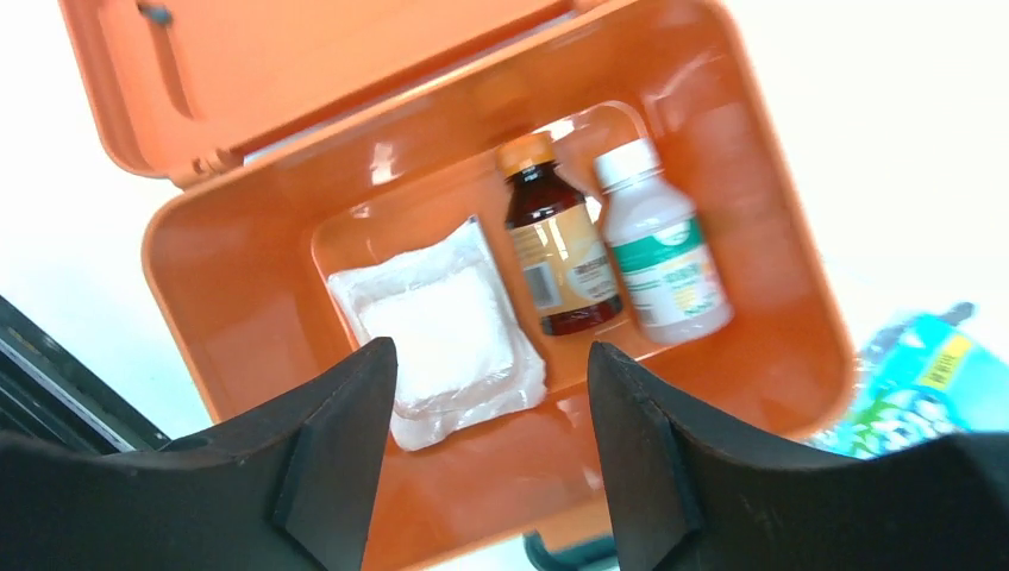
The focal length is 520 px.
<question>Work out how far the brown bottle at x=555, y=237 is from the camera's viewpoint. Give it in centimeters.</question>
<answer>24.7 centimeters</answer>
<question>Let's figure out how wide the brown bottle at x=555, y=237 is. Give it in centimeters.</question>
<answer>3.8 centimeters</answer>
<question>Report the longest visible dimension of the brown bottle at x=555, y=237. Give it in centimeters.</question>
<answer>9.8 centimeters</answer>
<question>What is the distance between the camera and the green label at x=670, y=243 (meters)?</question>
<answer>0.243 meters</answer>
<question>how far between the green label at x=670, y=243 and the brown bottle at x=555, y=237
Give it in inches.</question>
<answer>2.1 inches</answer>
